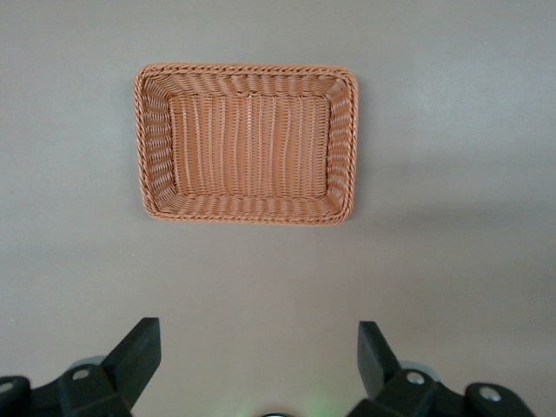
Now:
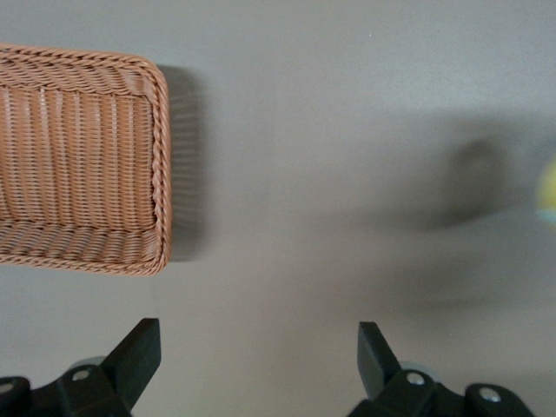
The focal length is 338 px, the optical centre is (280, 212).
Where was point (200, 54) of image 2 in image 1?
[365, 64]
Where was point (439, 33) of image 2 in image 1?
[537, 38]
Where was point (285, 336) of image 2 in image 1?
[421, 276]
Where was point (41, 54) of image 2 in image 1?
[272, 69]
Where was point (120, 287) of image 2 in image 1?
[294, 242]
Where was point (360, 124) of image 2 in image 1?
[479, 108]
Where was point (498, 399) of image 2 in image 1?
on the gripper
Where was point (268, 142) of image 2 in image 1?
[411, 124]
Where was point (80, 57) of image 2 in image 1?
[298, 70]
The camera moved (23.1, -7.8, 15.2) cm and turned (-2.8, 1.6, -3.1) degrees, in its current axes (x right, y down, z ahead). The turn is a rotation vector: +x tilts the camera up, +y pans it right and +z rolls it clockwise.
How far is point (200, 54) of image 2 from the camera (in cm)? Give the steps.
Same point in image 1: (365, 64)
Lens distortion: small
With the camera's turn undone = (365, 64) rotated by (2.8, -1.6, 3.1) degrees = (365, 50)
Shift in x = 365 - 200 = 165 px
Pixels from centre = 365 - 280 = 85 px
Depth = (focal length * move right - pixels from centre * move ahead) / shift = (338 * 23.1 - 85 * 15.2) / 165 = (7807.8 - 1292) / 165 = 6515.8 / 165 = 39.5 cm
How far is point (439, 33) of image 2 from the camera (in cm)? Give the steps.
Same point in image 1: (537, 38)
Lens distortion: small
With the camera's turn undone = (537, 38) rotated by (2.8, -1.6, 3.1) degrees = (538, 35)
Shift in x = 538 - 439 = 99 px
Pixels from centre = 538 - 280 = 258 px
Depth = (focal length * move right - pixels from centre * move ahead) / shift = (338 * 23.1 - 258 * 15.2) / 99 = (7807.8 - 3921.6) / 99 = 3886.2 / 99 = 39.3 cm
